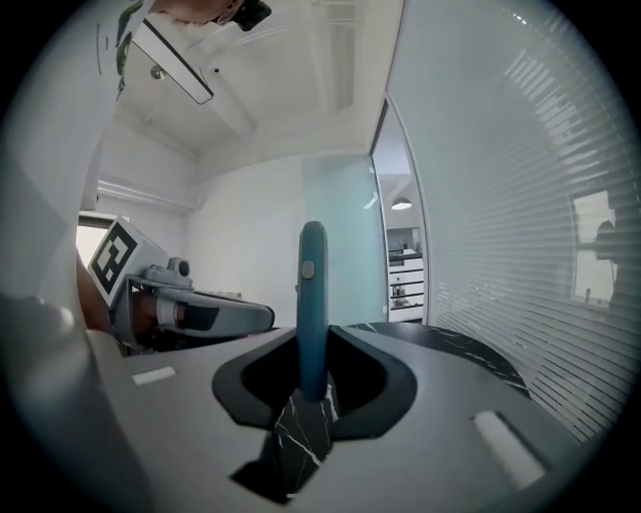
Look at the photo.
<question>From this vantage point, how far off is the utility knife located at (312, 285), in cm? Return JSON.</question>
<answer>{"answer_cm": 8.9}</answer>
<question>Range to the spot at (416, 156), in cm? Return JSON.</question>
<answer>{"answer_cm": 79.2}</answer>
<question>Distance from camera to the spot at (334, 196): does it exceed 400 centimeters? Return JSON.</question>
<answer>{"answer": false}</answer>
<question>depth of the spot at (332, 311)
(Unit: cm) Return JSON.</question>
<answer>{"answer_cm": 184.3}</answer>
